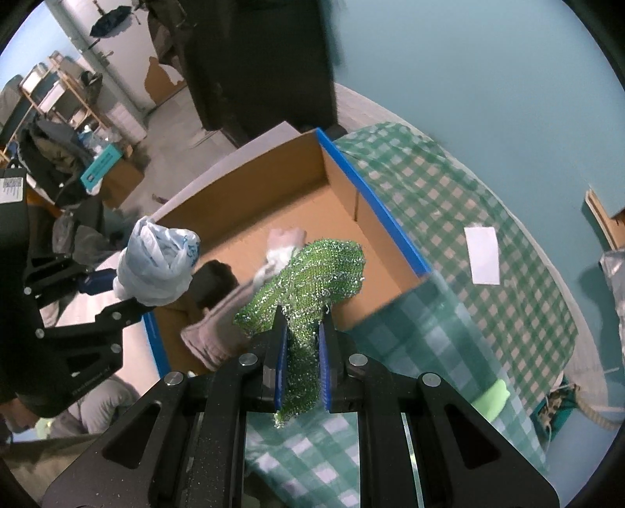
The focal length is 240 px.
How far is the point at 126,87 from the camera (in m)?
1.505

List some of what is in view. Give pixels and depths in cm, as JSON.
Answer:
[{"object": "checkered cloth", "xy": [449, 218], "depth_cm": 66.9}]

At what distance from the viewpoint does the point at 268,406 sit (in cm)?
6.4

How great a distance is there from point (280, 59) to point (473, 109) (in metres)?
0.655

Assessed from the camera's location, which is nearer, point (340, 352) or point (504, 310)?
point (340, 352)

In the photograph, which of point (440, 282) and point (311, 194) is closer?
point (440, 282)

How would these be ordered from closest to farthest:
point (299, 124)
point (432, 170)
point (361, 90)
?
point (432, 170)
point (361, 90)
point (299, 124)

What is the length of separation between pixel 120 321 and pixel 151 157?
2039mm

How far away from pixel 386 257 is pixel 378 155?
1.975 ft

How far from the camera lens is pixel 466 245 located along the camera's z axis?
2.030 ft

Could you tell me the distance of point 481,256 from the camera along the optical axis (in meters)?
0.588

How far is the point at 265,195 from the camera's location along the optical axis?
35.1cm

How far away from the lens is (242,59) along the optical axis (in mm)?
579

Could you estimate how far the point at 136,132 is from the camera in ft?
5.420

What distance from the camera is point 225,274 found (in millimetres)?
333

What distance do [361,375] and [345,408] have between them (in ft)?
0.040

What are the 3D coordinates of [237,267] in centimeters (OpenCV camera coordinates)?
(-9.8, 2.2, 35.5)

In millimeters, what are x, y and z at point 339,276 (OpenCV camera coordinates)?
(18, 11, 114)
